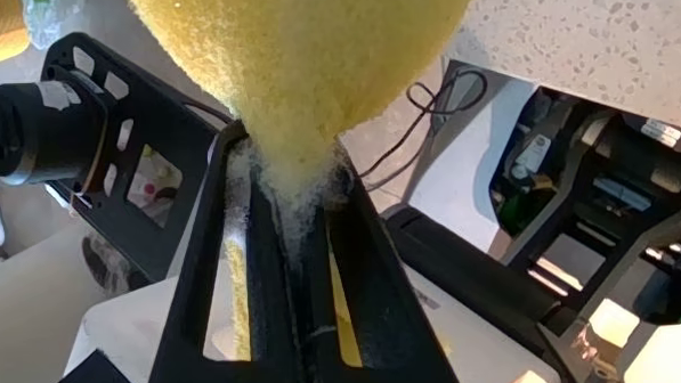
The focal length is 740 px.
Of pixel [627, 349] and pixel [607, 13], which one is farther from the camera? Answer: Pixel [627, 349]
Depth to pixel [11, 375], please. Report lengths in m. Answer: 1.882 m
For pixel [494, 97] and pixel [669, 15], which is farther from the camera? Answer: Pixel [494, 97]
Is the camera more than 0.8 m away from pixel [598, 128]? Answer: Yes
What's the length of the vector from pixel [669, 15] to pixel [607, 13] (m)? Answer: 0.024 m
